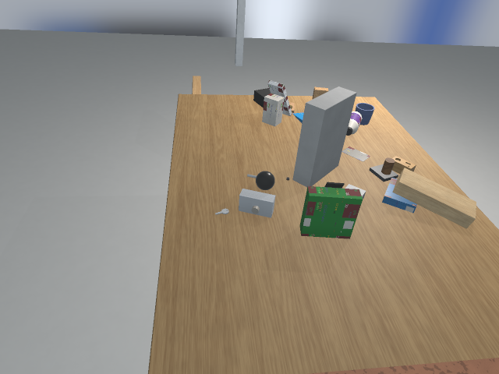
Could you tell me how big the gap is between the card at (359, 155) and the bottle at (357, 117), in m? 0.057
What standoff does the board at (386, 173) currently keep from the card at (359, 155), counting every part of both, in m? 0.049
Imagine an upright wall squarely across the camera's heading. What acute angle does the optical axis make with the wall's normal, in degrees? 37
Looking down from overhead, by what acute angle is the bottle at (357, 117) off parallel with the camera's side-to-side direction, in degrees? 66
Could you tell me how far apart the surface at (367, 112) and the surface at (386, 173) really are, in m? 0.359
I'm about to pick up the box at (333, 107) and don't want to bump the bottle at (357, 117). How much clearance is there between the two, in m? 0.184
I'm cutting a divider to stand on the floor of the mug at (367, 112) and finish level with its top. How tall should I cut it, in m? 0.061
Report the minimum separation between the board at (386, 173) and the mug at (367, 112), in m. 0.295
